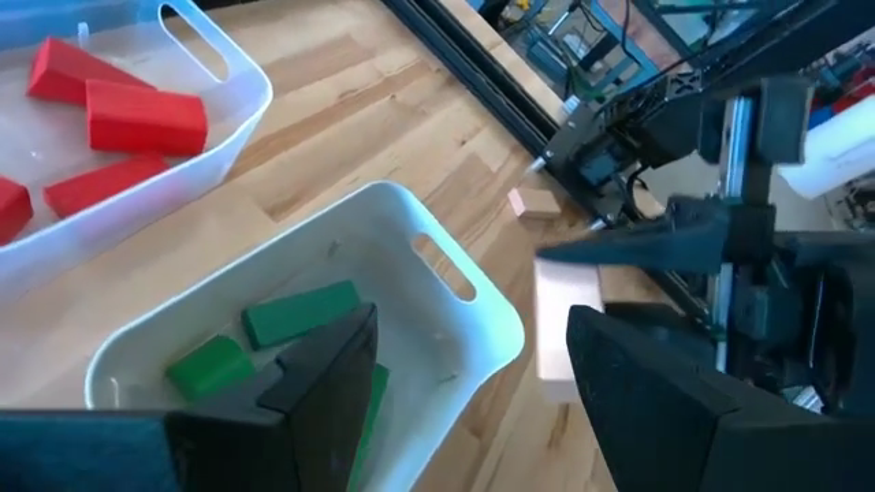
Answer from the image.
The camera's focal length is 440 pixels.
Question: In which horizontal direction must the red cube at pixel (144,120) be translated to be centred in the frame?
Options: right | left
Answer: right

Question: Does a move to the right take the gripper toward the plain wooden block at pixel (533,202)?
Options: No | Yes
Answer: Yes

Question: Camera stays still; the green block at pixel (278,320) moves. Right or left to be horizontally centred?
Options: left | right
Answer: right

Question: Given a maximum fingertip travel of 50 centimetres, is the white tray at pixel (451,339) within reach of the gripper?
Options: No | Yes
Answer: Yes

